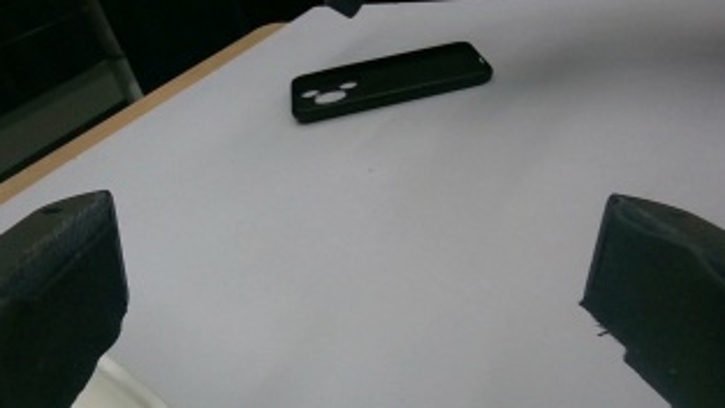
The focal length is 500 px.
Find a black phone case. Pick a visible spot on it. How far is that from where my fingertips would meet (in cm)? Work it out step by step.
Where the fingertips would meet: pixel (343, 212), depth ≈ 10.8 cm
Black phone case: pixel (406, 77), depth ≈ 44.1 cm
Ahead = object depth − fingertip depth = 44.1 − 10.8 = 33.3 cm
Right of the fingertips ≈ 7.0 cm
Down from the fingertips ≈ -13.3 cm
Total distance = √(ahead² + right² + down²) = √(33.3² + 7.0² + (-13.3)²) = 36.5 cm
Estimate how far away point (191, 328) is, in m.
0.262
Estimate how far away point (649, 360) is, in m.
0.078
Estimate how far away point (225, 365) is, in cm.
23.7
